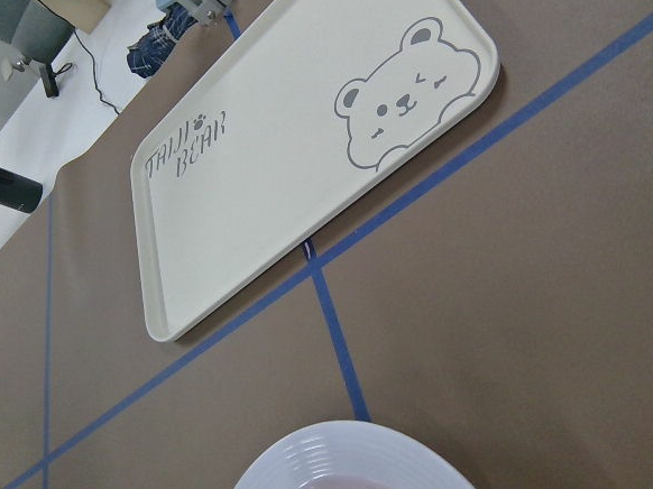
[INFO] the spot at [558, 183] camera range: 11.6 inches
[INFO] the spot at [305, 424] camera range: 13.9 inches
[INFO] the spot at [340, 145] camera range: 16.3 inches
[INFO] the spot at [627, 118] camera range: 11.1 inches
[INFO] the spot at [638, 278] camera range: 10.0 inches
[INFO] the spot at [270, 101] camera range: 19.4 inches
